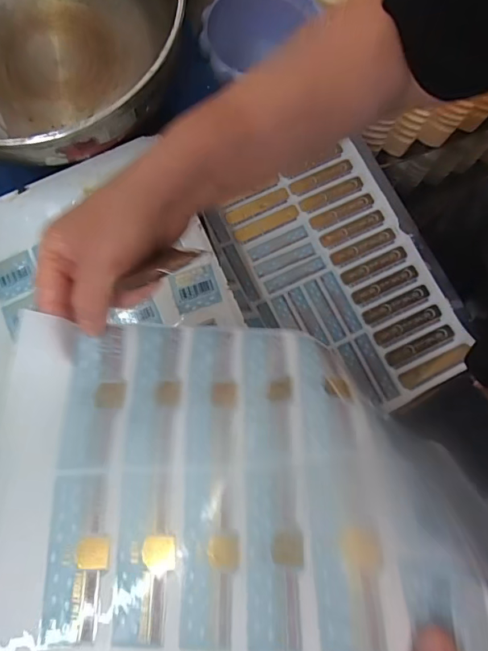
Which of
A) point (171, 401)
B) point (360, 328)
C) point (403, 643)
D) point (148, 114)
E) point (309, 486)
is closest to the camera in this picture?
point (403, 643)

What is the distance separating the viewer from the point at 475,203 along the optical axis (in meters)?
0.566

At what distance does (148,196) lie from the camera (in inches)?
9.70

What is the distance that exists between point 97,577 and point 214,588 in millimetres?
76

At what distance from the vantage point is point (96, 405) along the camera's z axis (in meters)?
0.285

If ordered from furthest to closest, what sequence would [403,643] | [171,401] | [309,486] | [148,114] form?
[148,114] → [171,401] → [309,486] → [403,643]

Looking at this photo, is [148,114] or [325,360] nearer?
[325,360]

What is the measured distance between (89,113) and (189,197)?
12.83 inches

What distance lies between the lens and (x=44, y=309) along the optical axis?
0.869ft

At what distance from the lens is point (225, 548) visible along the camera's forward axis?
0.288m

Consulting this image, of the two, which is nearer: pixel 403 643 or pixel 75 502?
pixel 403 643

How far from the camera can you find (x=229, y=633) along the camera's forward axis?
26.5 centimetres

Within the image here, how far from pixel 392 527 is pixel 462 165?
3.674ft

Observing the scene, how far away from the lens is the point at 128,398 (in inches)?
11.60

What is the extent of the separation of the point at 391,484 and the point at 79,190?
41.0 cm

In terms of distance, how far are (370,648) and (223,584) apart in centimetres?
8.8

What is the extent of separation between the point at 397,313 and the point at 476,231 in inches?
5.37

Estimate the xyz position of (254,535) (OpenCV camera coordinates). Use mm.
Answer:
(5, 128, 285)

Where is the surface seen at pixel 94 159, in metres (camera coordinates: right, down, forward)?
(-0.167, -0.185, 0.467)

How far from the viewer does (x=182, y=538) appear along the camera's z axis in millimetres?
299

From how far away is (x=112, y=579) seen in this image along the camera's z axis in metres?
0.290

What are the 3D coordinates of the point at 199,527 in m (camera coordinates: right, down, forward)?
(-0.031, 0.131, 0.300)
